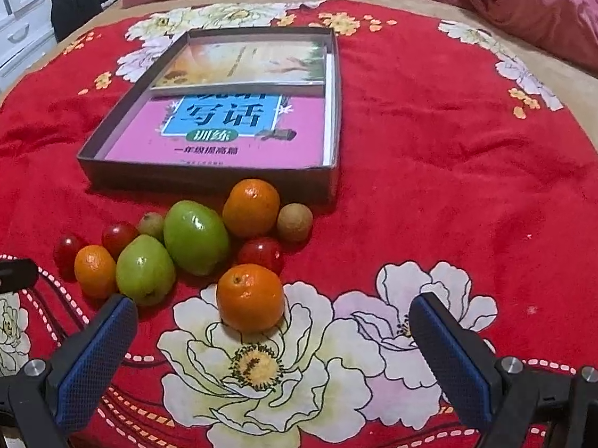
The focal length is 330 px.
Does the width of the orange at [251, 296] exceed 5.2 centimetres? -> No.
